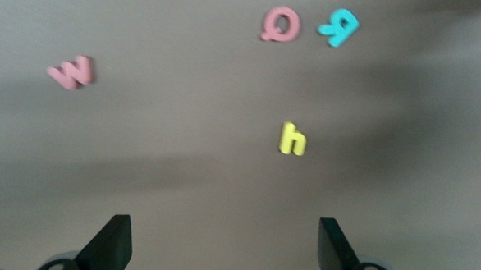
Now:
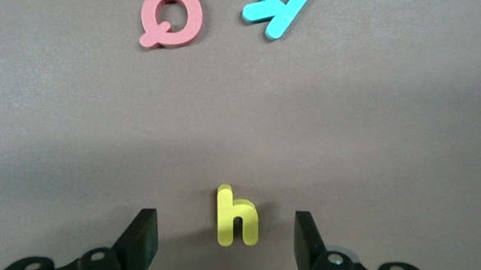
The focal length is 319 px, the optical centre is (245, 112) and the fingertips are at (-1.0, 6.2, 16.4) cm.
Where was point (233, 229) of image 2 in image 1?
[290, 145]
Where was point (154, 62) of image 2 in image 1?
[266, 49]
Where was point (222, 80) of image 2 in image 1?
[301, 64]
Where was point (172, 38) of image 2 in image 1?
[279, 37]
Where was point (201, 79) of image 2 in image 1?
[289, 61]
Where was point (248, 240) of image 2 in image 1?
[297, 152]
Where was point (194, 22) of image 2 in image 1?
[293, 30]
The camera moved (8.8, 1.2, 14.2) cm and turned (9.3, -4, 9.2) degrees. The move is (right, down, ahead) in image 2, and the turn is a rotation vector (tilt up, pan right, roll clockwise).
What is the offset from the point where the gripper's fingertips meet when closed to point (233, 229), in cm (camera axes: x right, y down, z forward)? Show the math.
Match in image 1: (290, 145)
Lens distortion: small
Corrected for the turn = (290, 145) rotated by (-9.3, 4, -9.2) degrees = (324, 189)
Disparity in x = 324 − 233 = 91 px
Pixels from centre = 324 − 245 = 79 px
Depth = (focal length × move right − pixels from centre × move ahead) / disparity = (319 × 8.8 − 79 × 14.2) / 91 = (2807.2 − 1121.8) / 91 = 1685.4 / 91 = 18.5 cm
Right of the camera = (x − centre x) × depth / focal length = (233 − 245) × 18.5 / 319 = -0.7 cm
Down from the camera = (y − centre y) × depth / focal length = (229 − 112) × 18.5 / 319 = 6.8 cm
Offset = (right, down, depth) − fingertips = (-0.7, 6.8, 18.5) − (-1.0, 6.2, 16.4) = (0.3, 0.6, 2.1) cm
If I closed now, would that point be between the fingertips? no
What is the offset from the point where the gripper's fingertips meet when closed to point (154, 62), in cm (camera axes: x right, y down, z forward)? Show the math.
Match in image 1: (266, 49)
Lens distortion: small
Corrected for the turn = (266, 49) rotated by (-9.3, 4, -9.2) degrees = (282, 97)
Disparity in x = 282 − 154 = 128 px
Pixels from centre = 282 − 245 = 37 px
Depth = (focal length × move right − pixels from centre × move ahead) / disparity = (319 × 8.8 − 37 × 14.2) / 128 = (2807.2 − 525.4) / 128 = 2281.8 / 128 = 17.8 cm
Right of the camera = (x − centre x) × depth / focal length = (154 − 245) × 17.8 / 319 = -5.1 cm
Down from the camera = (y − centre y) × depth / focal length = (62 − 112) × 17.8 / 319 = -2.8 cm
Offset = (right, down, depth) − fingertips = (-5.1, -2.8, 17.8) − (-1.0, 6.2, 16.4) = (-4.1, -9.0, 1.4) cm
If I closed now, would that point be between the fingertips? no
